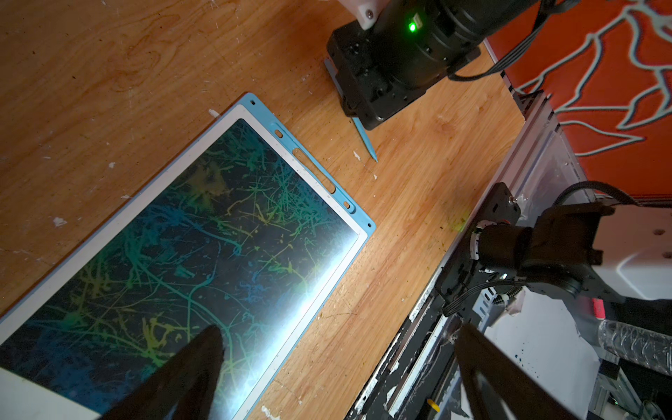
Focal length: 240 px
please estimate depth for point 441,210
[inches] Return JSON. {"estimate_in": 12.9}
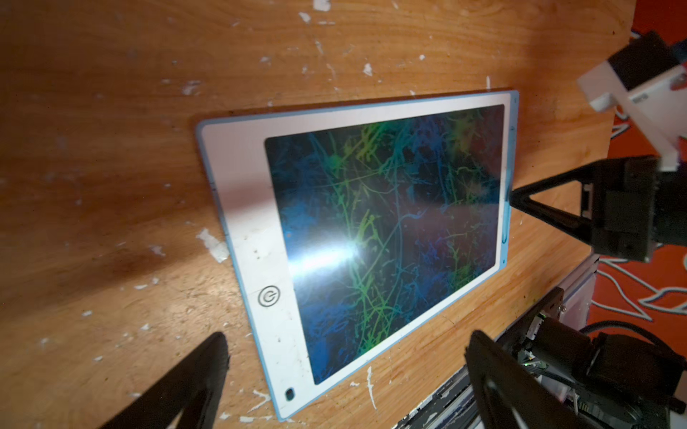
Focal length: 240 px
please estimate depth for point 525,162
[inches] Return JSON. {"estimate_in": 11.2}
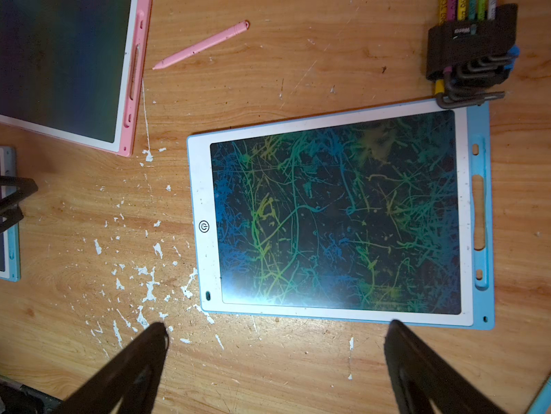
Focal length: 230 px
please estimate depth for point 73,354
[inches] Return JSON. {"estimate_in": 13.5}
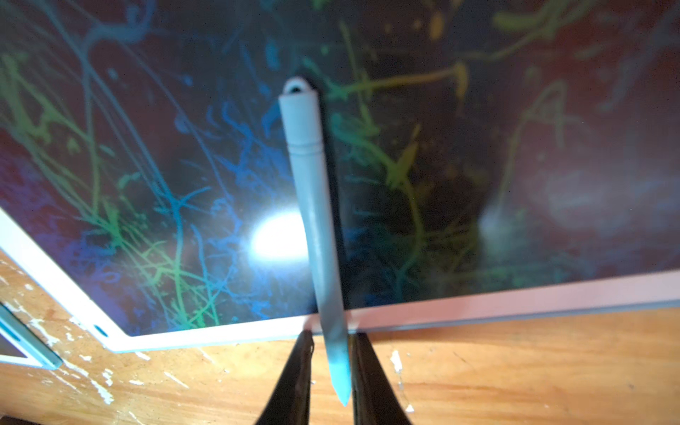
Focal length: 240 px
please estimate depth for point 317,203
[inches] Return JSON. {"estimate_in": 2.5}
